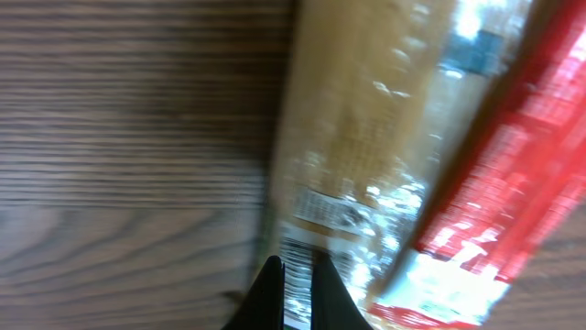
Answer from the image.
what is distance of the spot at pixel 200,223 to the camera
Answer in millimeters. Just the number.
126
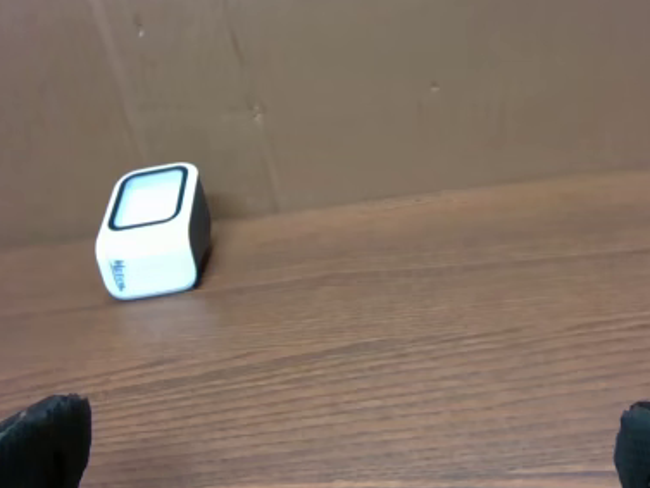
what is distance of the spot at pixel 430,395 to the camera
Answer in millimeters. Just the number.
352
